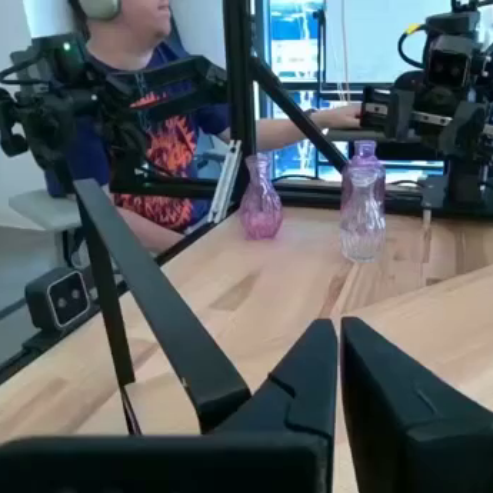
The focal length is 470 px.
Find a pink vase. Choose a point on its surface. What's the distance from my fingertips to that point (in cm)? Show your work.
Where the fingertips would meet: at (337, 337), depth ~ 10.9 cm
Pink vase: at (262, 207), depth ~ 63.7 cm
Forward = object depth - fingertip depth = 63.7 - 10.9 = 52.8 cm
Right of the fingertips ~ -5.1 cm
Down from the fingertips ~ -8.7 cm
Total distance = sqrt(forward**2 + right**2 + down**2) = sqrt(52.8**2 + (-5.1)**2 + (-8.7)**2) = 53.8 cm
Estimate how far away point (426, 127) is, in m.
0.551
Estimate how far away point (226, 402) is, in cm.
8.7
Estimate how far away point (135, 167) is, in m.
0.883
